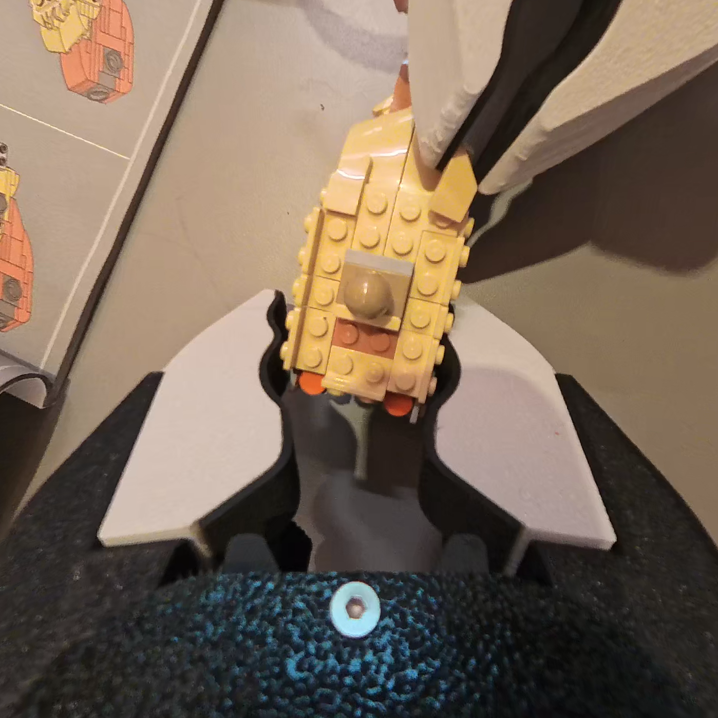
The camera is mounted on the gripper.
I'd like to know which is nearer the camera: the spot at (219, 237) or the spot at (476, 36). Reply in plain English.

The spot at (219, 237) and the spot at (476, 36) differ in depth, and the closer of them is the spot at (476, 36).

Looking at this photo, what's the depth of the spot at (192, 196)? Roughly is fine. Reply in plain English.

The spot at (192, 196) sits 16 centimeters from the camera.

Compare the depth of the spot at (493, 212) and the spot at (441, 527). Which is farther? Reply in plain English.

In terms of distance to the camera, between the spot at (493, 212) and the spot at (441, 527) the larger belongs to the spot at (493, 212).

